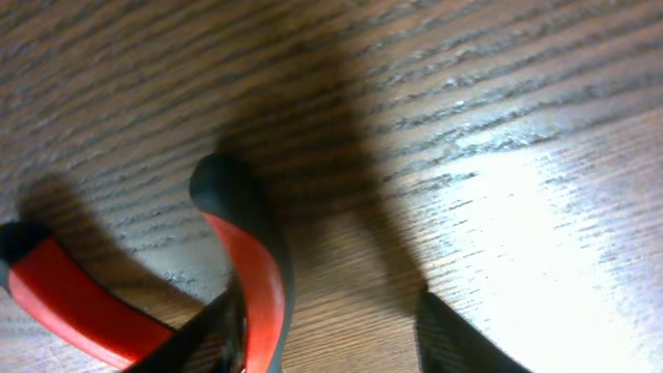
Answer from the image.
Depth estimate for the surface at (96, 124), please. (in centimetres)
That's 7.2 cm.

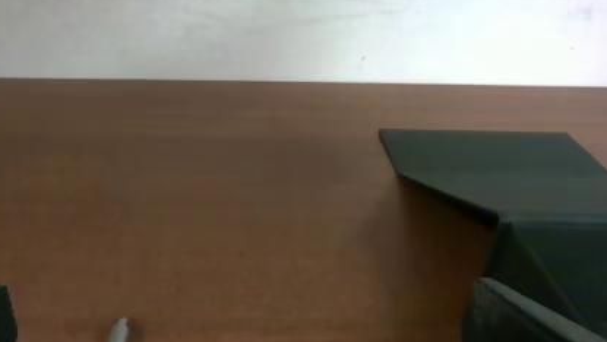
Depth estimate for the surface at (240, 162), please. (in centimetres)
That's 46.4 cm.

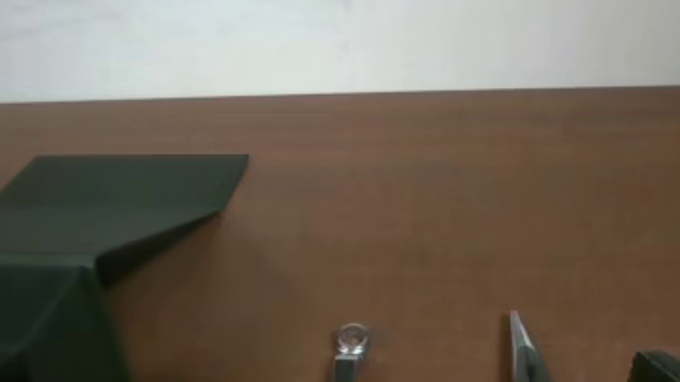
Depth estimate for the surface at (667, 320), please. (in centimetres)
That's 33.4 cm.

